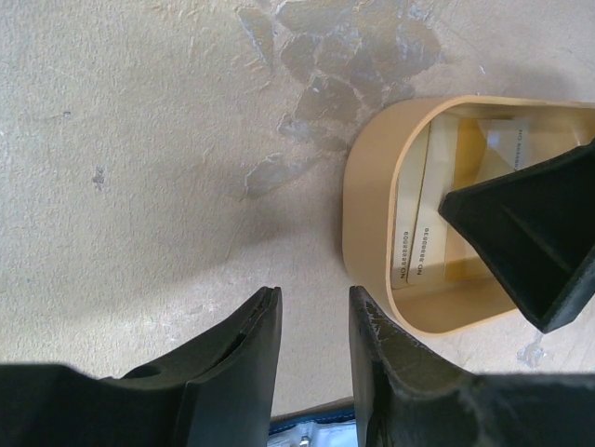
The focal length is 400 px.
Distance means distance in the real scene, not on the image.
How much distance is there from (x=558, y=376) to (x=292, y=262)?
152mm

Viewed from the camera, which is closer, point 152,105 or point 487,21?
point 152,105

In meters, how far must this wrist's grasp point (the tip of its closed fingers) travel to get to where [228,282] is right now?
0.042

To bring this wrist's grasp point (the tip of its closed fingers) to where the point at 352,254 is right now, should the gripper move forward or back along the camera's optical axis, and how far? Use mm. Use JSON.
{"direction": "forward", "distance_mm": 23}

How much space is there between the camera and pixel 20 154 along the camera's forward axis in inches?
5.25

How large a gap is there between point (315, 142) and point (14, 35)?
104 millimetres

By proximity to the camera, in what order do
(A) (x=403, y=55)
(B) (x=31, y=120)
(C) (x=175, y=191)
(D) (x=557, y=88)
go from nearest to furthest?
(B) (x=31, y=120) → (C) (x=175, y=191) → (A) (x=403, y=55) → (D) (x=557, y=88)

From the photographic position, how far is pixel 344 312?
20.0 cm

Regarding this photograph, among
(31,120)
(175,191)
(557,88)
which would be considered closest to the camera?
(31,120)

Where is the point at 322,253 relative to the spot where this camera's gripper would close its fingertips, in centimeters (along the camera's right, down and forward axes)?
(0.5, -1.2, 3.9)

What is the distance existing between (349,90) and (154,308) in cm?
12.0

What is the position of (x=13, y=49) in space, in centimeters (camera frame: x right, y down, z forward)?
(-8.4, -5.1, 12.7)

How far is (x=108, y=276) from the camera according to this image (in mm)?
152

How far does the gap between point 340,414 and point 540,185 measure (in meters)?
0.149

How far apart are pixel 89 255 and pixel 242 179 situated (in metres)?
0.061

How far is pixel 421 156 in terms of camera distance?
187 millimetres

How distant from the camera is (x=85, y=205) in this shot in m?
0.144

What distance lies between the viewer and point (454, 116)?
0.614 ft

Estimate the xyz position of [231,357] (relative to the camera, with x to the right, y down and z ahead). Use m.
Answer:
(-0.013, 0.027, 0.082)

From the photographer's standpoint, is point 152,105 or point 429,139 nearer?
point 152,105

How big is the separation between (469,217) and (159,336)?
14.1 centimetres

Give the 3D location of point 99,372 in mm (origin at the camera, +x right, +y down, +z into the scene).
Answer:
(-75, 57, 159)

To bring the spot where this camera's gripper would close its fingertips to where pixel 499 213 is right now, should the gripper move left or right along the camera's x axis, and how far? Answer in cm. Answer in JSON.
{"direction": "right", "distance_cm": 7.8}

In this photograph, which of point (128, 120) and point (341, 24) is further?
point (341, 24)

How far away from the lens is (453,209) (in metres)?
0.183

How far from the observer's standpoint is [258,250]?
0.568 ft

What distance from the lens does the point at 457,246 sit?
208 millimetres
